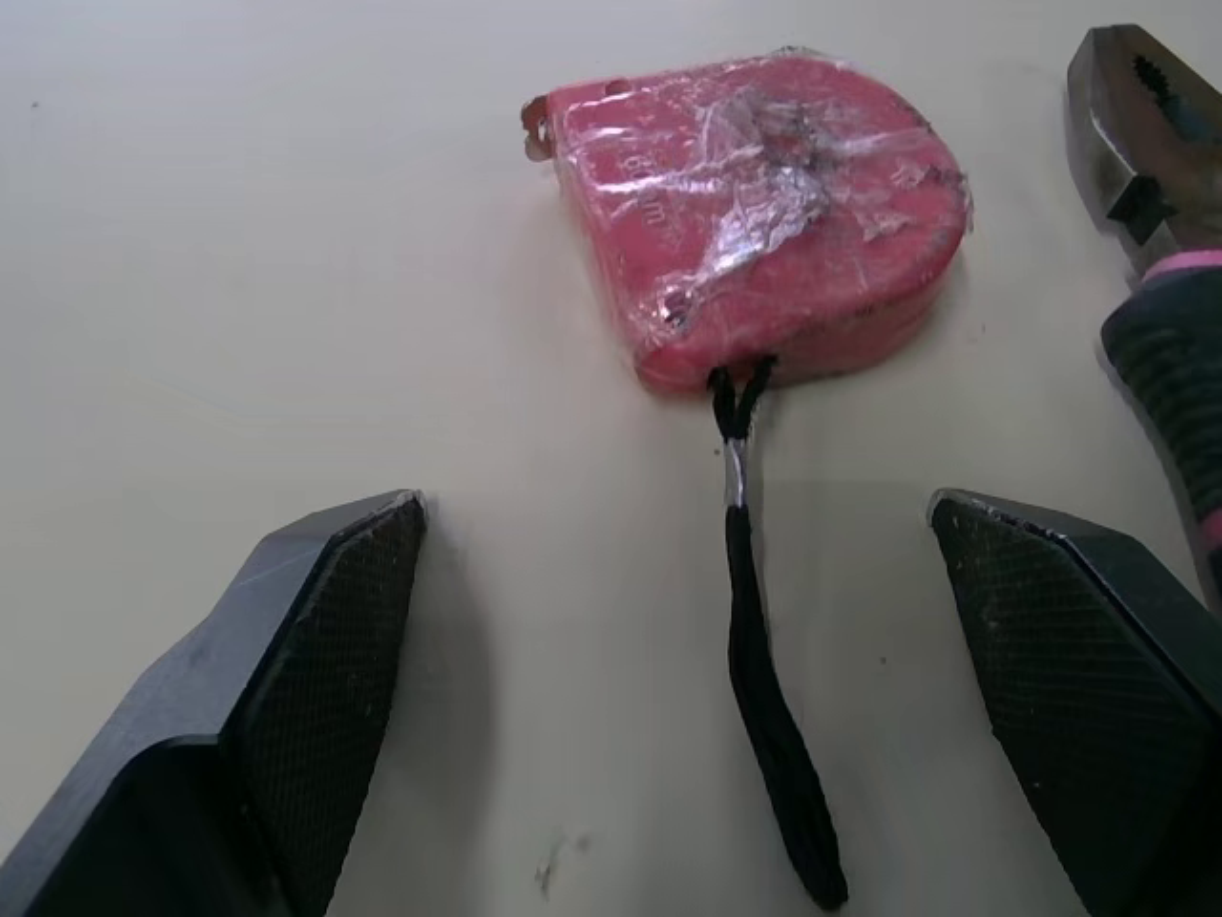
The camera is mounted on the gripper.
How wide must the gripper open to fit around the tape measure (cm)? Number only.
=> 5.6
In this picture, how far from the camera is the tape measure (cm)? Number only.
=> 10.6
